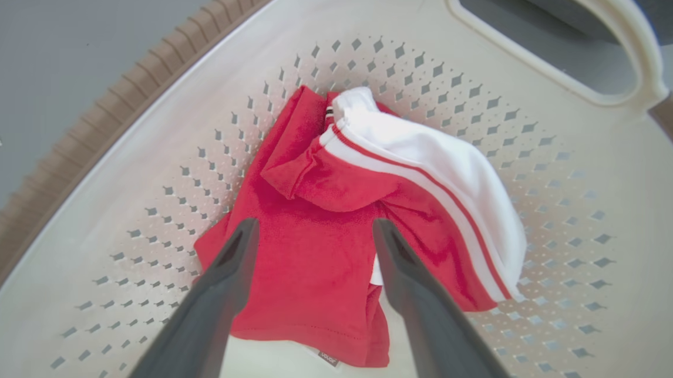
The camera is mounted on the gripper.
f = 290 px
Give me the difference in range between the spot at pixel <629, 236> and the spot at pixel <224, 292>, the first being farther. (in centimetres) About 6.6 cm.
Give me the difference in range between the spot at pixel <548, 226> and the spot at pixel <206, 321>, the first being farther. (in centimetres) About 11.0 cm.
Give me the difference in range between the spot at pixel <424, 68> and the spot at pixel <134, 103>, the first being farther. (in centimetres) About 7.4 cm.
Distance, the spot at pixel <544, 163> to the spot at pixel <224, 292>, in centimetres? About 18.1 cm.
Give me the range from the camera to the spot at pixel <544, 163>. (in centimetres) About 16.7 cm.
